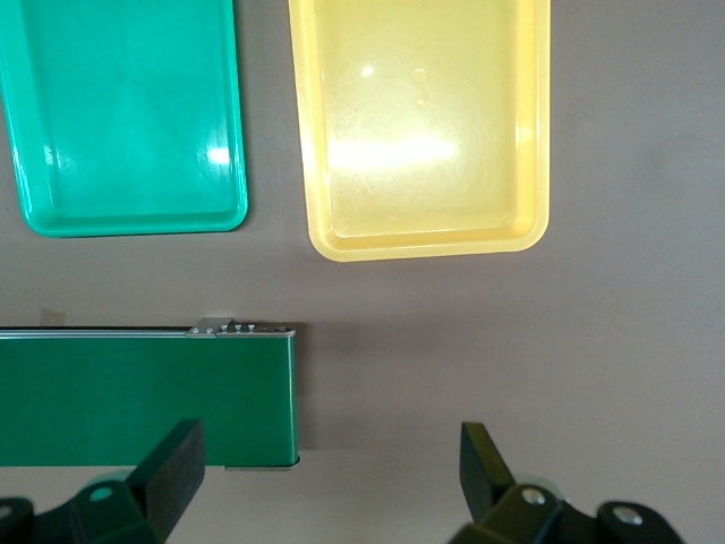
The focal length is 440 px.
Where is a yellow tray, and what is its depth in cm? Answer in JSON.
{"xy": [424, 93], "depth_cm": 48.2}
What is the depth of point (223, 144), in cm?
49.1
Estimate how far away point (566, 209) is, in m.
0.50
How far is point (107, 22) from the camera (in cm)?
47.0
